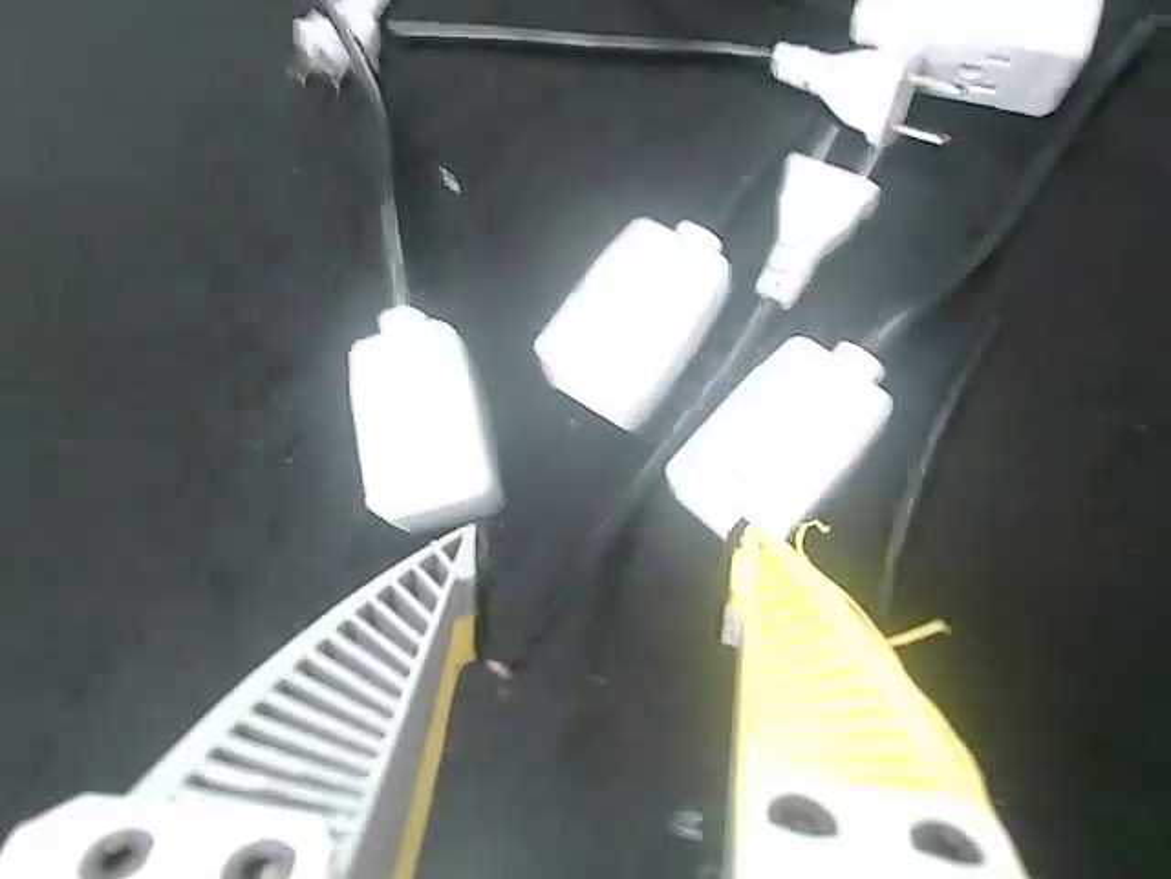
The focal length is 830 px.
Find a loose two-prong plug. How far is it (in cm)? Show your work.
Location: (805, 206)
Edges: (772, 297), (839, 169)
Size in the image = √((839 − 772)² + (297 − 169)²) = 144 px
True size ≈ 3.7 cm
Distance from the camera = focal length × true size / size in the image = 830 × 3.7 / 144 = 21.3 cm
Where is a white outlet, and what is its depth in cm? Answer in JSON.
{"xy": [981, 41], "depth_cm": 20.7}
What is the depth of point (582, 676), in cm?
19.9
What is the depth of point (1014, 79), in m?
0.214
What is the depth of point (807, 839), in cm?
7.1
